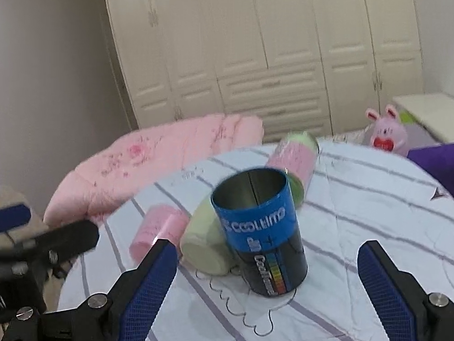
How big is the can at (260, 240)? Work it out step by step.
True span ≈ 12.1 cm
Opposite edges: (245, 170), (273, 296)
Span in the image = √((273 - 245)² + (296 - 170)²) = 129 px
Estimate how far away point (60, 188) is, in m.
1.040
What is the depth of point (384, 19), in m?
1.719
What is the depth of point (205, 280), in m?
0.285
